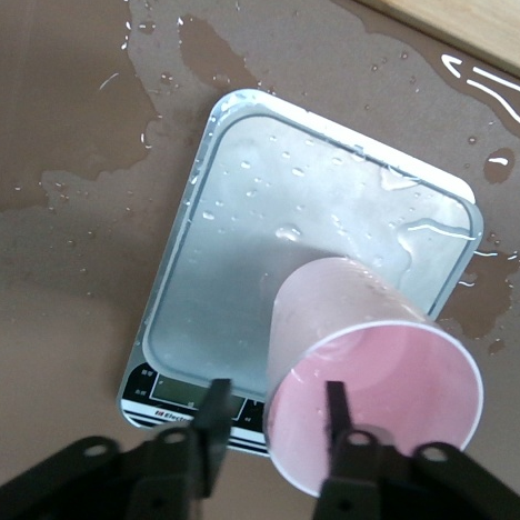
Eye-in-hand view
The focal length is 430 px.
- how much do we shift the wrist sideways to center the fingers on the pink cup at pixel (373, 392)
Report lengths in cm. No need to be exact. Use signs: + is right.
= 4
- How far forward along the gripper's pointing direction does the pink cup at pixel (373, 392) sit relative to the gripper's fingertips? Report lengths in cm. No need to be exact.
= 3
